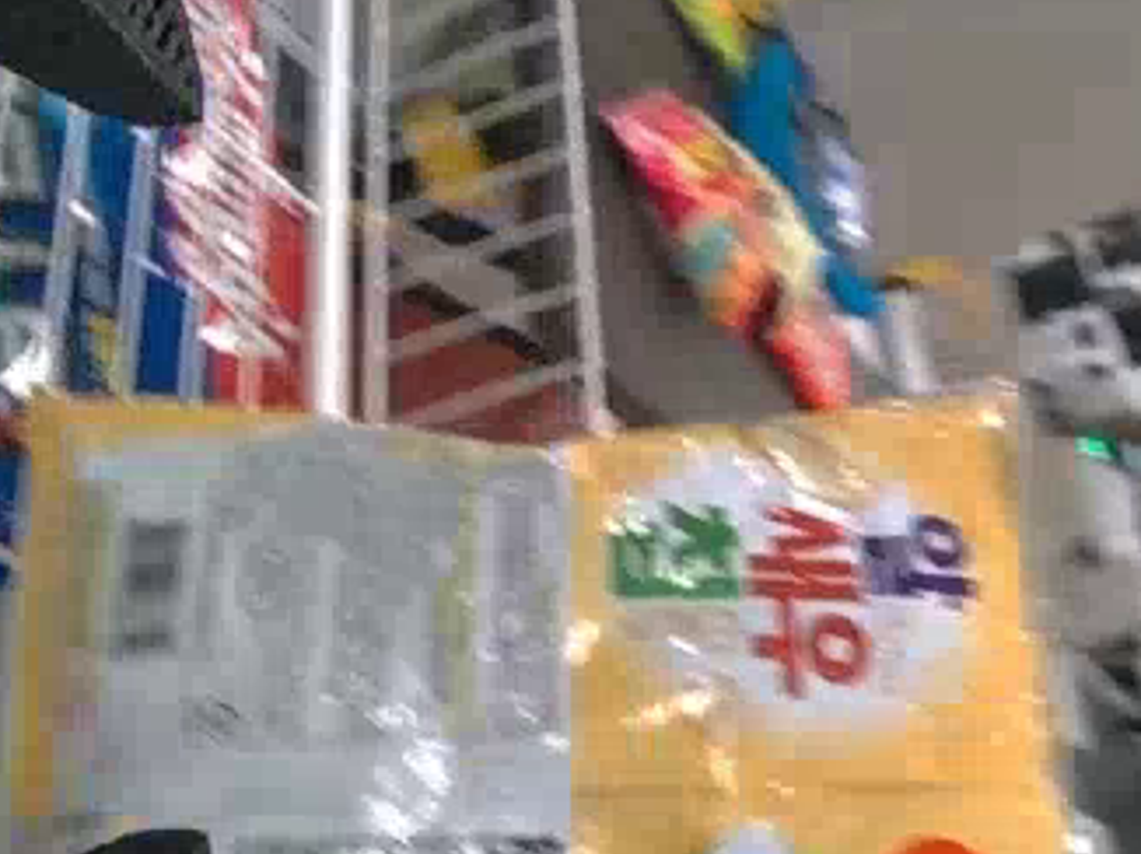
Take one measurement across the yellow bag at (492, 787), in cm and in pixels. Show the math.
Actual size ≈ 22.4 cm
Opposite edges: (12, 789), (1051, 785)
Size in the image = √((1051 - 12)² + (789 - 785)²) = 1039 px
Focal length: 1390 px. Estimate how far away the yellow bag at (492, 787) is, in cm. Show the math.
Depth = focal length × actual size / size in the image = 1390 × 22.4 / 1039 = 30.0 cm
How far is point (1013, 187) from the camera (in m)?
2.368
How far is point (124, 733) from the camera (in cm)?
27.8
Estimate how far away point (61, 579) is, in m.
0.302
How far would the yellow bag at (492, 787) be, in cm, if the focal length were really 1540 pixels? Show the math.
Depth = focal length × actual size / size in the image = 1540 × 22.4 / 1039 = 33.2 cm
